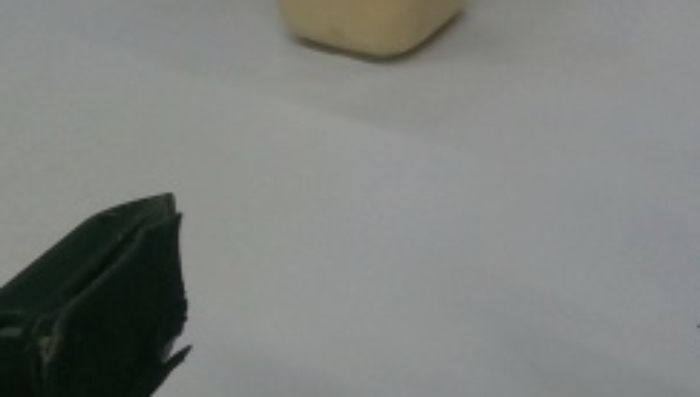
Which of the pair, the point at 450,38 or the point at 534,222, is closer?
the point at 534,222

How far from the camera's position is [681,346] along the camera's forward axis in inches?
6.69

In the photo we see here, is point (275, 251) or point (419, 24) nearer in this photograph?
point (275, 251)

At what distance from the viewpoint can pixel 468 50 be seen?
0.309 m

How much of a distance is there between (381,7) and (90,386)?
0.806 ft

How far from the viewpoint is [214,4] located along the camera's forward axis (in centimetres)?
38.5

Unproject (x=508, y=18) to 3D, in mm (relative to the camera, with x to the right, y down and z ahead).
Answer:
(85, -97, 332)

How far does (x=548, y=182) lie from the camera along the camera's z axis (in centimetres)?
22.8

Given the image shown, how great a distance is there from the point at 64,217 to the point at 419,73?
166 millimetres

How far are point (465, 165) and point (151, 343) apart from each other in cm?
17.6

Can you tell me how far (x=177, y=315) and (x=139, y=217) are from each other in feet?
0.052

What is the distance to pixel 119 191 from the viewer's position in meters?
0.250

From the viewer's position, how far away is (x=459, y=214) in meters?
0.220

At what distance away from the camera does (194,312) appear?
0.199 metres

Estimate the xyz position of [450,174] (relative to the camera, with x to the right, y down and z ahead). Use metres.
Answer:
(0.039, -0.009, 0.237)

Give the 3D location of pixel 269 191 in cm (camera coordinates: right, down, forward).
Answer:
(-3.0, -0.3, 24.0)

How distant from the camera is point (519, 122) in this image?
25.9 cm

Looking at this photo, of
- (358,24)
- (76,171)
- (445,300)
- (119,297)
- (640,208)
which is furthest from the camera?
(358,24)

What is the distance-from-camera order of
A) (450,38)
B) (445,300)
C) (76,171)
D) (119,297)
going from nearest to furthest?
(119,297)
(445,300)
(76,171)
(450,38)

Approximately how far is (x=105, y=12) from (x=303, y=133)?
19.9 centimetres

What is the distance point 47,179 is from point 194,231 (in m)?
0.078

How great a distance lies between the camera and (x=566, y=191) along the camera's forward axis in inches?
8.78

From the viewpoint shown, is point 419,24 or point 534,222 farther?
point 419,24
